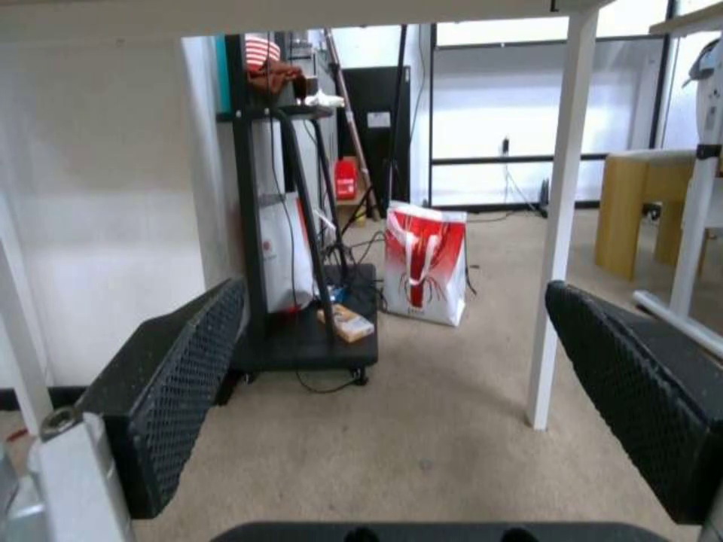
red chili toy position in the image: can't see any red chili toy
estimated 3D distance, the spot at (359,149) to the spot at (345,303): 1.63 meters
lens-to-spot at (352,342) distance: 1.06 meters
